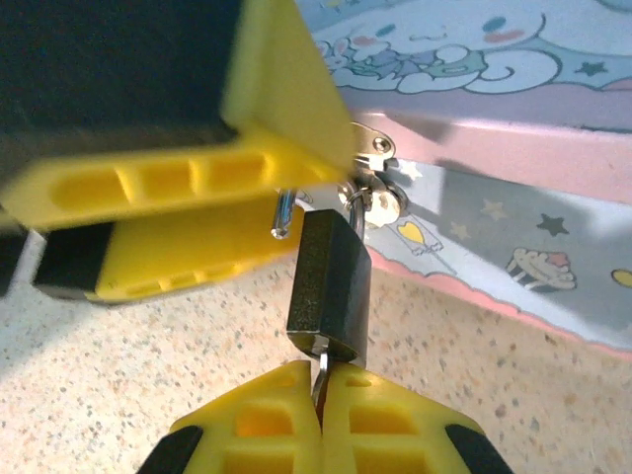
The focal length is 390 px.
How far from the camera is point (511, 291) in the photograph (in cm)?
12.6

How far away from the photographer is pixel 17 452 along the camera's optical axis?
0.630 ft

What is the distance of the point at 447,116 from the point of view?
0.087 m

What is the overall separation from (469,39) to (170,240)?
10.1cm

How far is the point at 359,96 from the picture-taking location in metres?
0.106

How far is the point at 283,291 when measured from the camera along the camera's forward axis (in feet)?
0.613

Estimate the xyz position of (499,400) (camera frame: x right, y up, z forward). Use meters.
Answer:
(0.060, -0.053, 0.126)

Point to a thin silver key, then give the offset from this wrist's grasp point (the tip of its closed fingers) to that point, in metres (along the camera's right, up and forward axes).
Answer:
[322, 365], offset (0.000, 0.007, -0.007)

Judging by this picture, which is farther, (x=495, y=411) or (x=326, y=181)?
(x=495, y=411)

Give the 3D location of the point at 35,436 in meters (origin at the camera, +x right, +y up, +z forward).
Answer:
(-0.143, -0.099, 0.194)

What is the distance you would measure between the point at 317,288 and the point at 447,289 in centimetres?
8.6

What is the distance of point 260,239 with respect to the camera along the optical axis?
0.121 metres

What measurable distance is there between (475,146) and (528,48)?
0.029m

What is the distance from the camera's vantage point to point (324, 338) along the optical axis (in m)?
0.078

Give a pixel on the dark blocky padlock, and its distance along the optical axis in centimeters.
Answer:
(331, 286), 8.3 centimeters

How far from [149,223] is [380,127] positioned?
72 millimetres

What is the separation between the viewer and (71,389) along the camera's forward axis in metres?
0.203

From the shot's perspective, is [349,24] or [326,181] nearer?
[326,181]

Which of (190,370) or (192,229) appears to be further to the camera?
(190,370)
